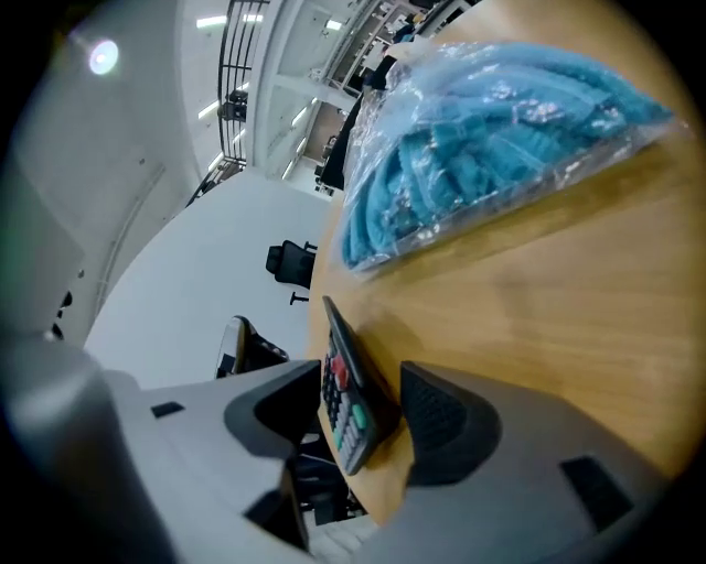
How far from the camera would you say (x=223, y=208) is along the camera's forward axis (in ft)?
5.78

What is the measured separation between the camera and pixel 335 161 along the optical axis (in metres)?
0.27

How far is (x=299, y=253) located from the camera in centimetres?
182.7

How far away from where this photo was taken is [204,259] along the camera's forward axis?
1502 mm

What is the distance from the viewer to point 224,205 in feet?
5.83

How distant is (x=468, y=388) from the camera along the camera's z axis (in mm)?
53

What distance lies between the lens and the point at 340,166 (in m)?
0.28

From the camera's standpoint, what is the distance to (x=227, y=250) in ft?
5.46

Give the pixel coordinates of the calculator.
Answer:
(344, 396)
